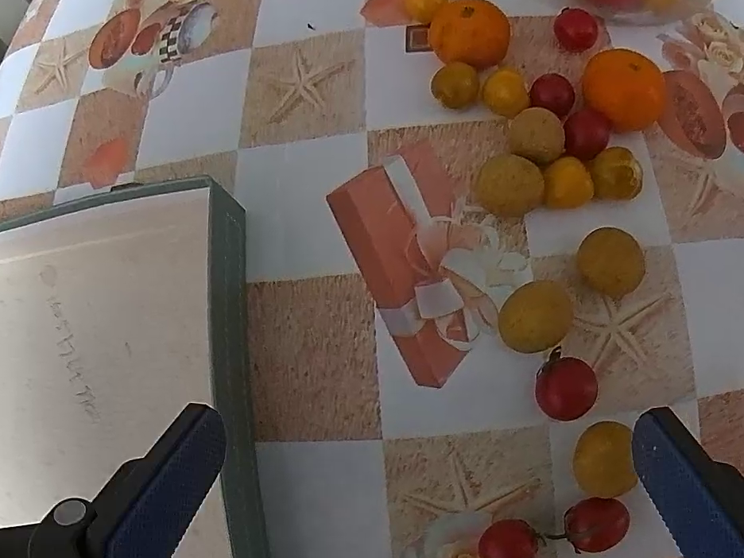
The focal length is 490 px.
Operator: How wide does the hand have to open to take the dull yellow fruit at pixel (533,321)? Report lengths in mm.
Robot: 27 millimeters
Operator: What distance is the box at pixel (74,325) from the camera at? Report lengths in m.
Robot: 0.190 meters
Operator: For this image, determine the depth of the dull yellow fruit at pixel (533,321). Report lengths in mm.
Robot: 167 millimeters
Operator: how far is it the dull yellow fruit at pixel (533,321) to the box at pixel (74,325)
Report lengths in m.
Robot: 0.207 meters
